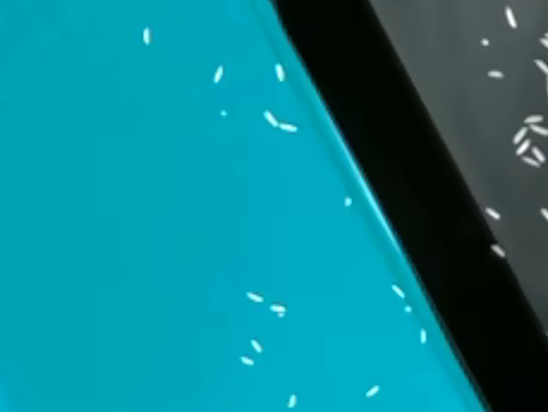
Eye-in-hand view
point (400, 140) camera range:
26.1cm
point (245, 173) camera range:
30.3cm
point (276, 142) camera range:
29.1cm
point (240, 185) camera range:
30.6cm
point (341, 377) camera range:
31.4cm
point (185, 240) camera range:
33.0cm
